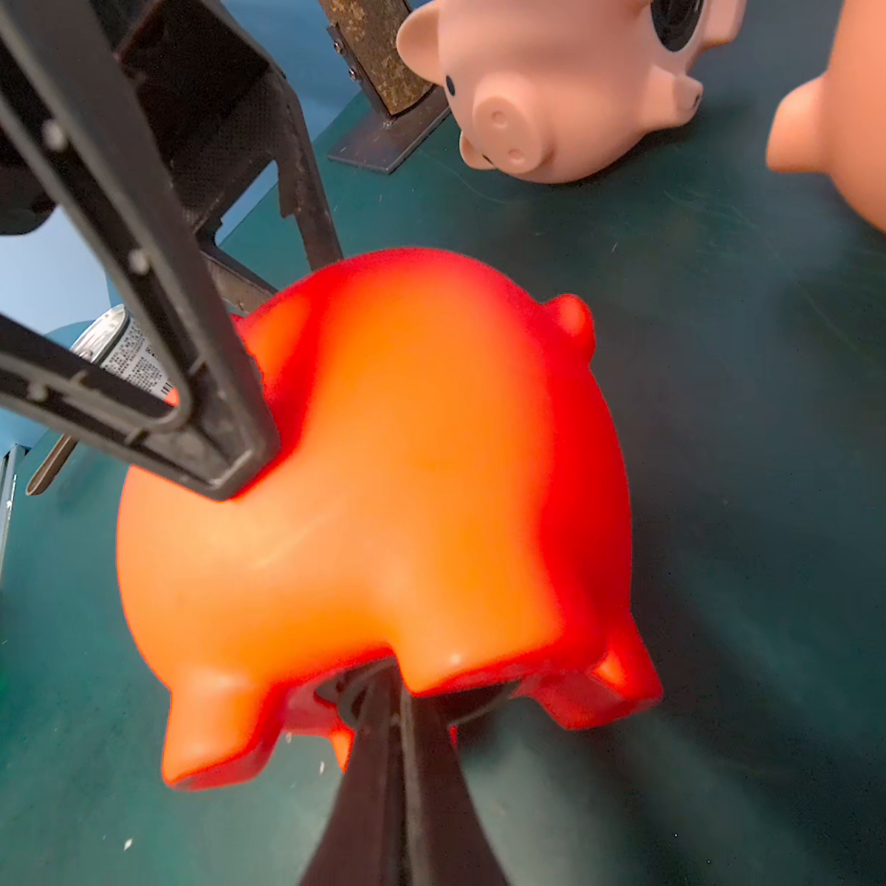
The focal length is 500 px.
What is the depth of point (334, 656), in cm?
7.9
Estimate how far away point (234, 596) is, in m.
0.080
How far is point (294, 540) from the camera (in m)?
0.079
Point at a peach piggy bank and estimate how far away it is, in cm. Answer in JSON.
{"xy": [424, 537], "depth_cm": 7.4}
